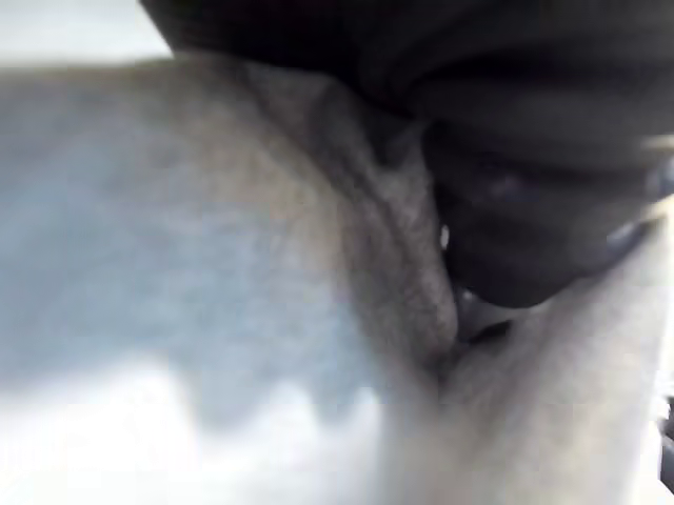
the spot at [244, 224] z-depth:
0.077 m
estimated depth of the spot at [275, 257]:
0.077 m
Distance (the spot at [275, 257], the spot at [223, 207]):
0.017 m
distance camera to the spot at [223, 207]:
0.076 m
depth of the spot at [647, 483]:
0.054 m
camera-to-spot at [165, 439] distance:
0.055 m
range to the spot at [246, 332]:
0.069 m
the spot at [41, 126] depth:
0.065 m
